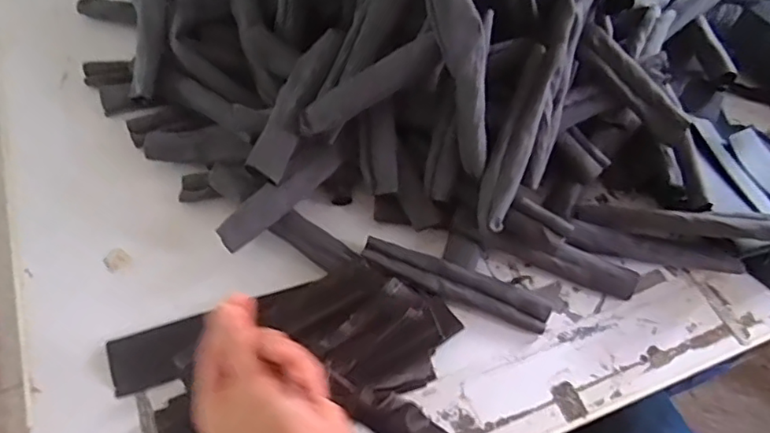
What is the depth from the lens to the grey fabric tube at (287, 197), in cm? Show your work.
Opposite edges: (221, 241), (339, 146)
Real span parallel to the image plane ≈ 14.8 cm
Apparent span = √((339 − 221)² + (241 − 146)²) = 151 px
Focal length ≈ 580 px
Distance from the camera = focal length × real span / apparent span = 580 × 14.8 / 151 = 56.8 cm
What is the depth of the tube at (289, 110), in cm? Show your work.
Opposite edges: (331, 28), (261, 174)
Real span parallel to the image plane ≈ 16.1 cm
Apparent span = √((331 − 261)² + (174 − 28)²) = 162 px
Distance from the camera = focal length × real span / apparent span = 580 × 16.1 / 162 = 57.6 cm
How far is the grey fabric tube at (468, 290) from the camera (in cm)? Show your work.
Opposite edges: (365, 246), (548, 319)
Real span parallel to the image plane ≈ 19.0 cm
Apparent span = √((548 − 365)² + (319 − 246)²) = 197 px
Distance from the camera = focal length × real span / apparent span = 580 × 19.0 / 197 = 55.9 cm
